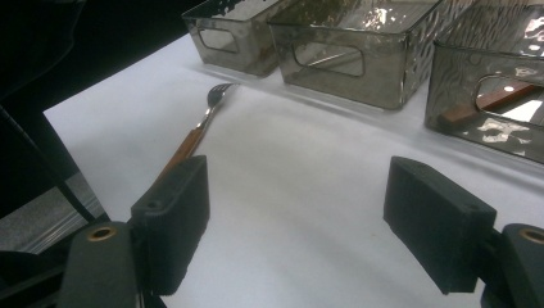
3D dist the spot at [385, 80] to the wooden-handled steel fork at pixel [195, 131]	199 mm
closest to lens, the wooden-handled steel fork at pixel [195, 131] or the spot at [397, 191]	the spot at [397, 191]
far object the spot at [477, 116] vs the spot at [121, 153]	the spot at [121, 153]
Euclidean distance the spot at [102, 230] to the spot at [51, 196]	1556 mm
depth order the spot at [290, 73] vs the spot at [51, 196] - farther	the spot at [51, 196]
